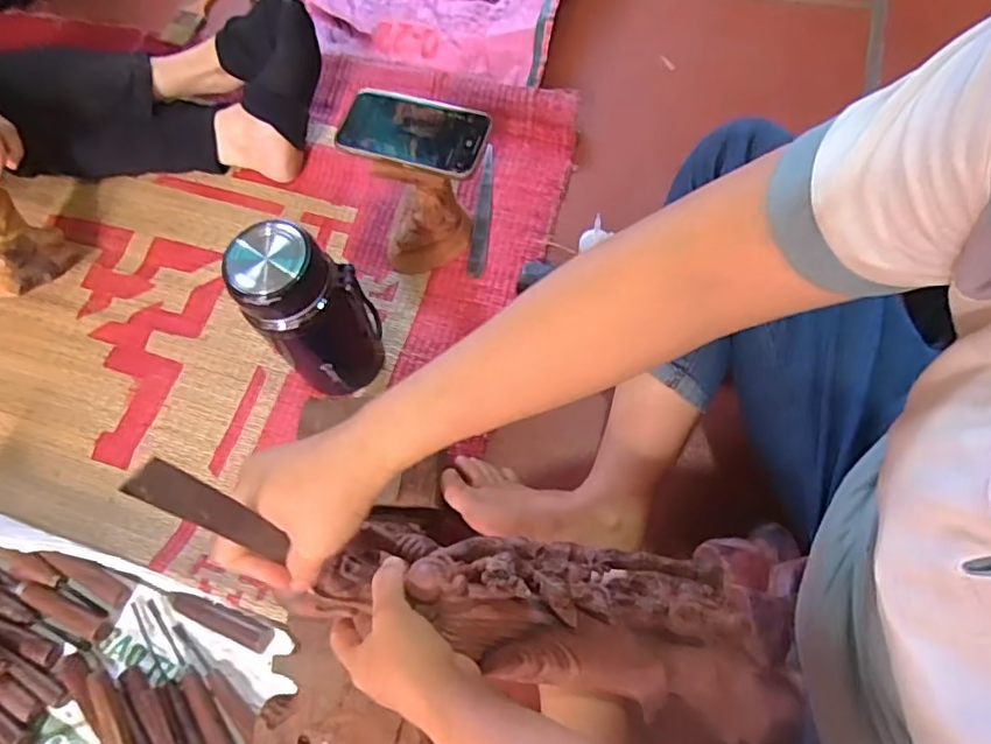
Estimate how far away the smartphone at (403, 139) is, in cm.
64.4
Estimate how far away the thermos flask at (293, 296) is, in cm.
64.5
